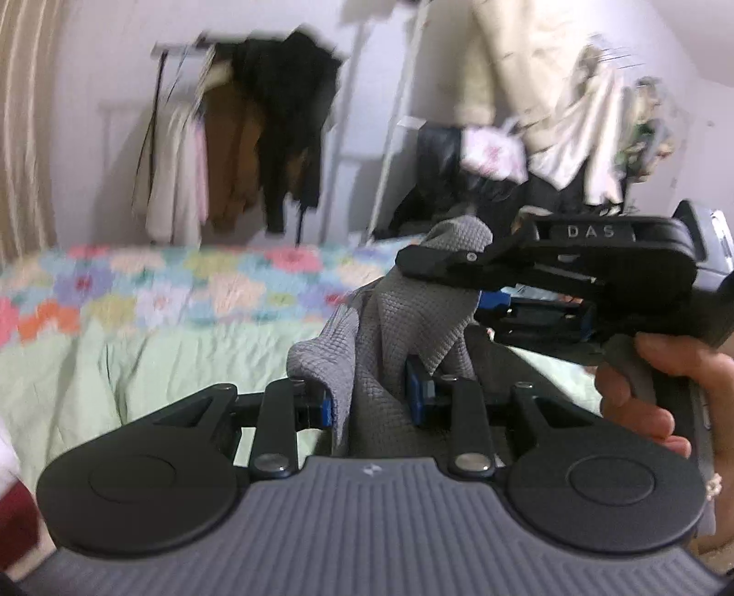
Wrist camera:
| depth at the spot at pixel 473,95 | 41.3in |
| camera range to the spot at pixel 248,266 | 30.4in |
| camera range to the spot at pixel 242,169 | 36.6in |
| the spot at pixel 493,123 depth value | 45.6in |
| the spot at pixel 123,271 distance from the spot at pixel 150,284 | 4.0in |
